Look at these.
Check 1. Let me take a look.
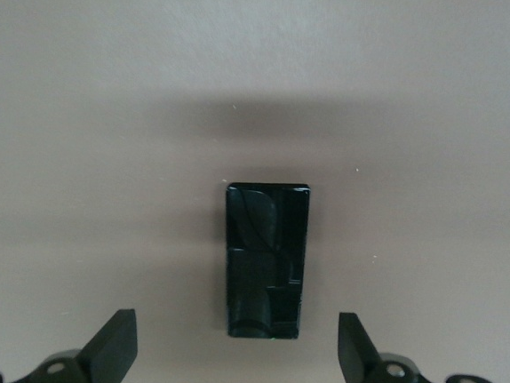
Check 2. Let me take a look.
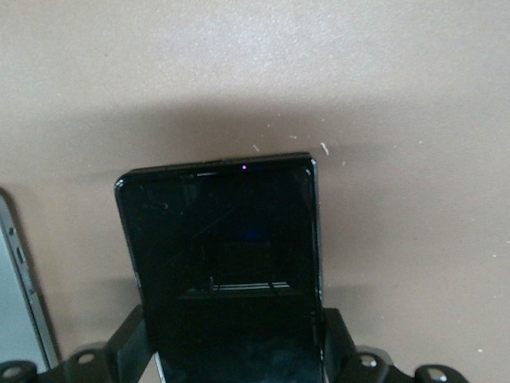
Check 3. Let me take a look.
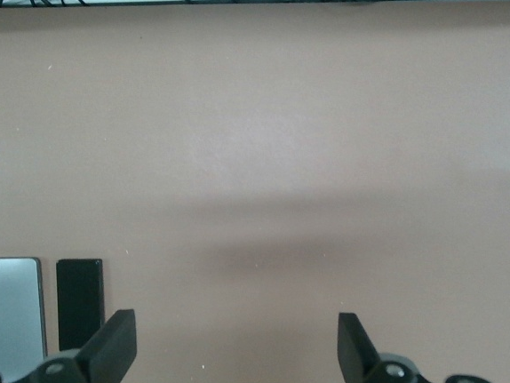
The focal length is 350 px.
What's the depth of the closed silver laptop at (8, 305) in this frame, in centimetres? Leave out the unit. 56.7
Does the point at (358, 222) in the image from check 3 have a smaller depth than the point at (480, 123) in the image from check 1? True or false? false
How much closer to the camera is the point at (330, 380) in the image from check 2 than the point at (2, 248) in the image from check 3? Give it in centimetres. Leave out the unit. 44.0
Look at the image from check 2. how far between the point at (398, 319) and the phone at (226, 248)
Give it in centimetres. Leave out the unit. 10.2
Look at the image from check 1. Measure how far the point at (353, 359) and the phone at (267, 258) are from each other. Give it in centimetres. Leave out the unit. 18.9
